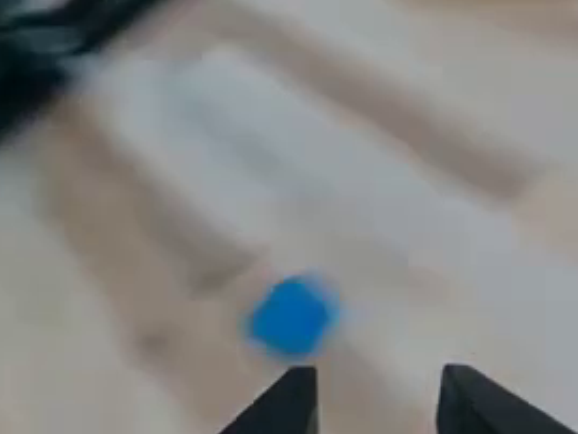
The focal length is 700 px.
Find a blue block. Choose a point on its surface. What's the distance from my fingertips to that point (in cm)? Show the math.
Where the fingertips would meet: at (384, 399), depth ≈ 10.9 cm
Blue block: at (293, 319), depth ≈ 33.0 cm
Ahead = object depth - fingertip depth = 33.0 - 10.9 = 22.1 cm
Right of the fingertips ≈ -2.1 cm
Down from the fingertips ≈ 0.0 cm
Distance = √(ahead² + right² + down²) = √(22.1² + (-2.1)² + 0.0²) = 22.2 cm
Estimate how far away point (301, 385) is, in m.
0.10
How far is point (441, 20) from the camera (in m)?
0.43
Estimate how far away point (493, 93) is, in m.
0.38
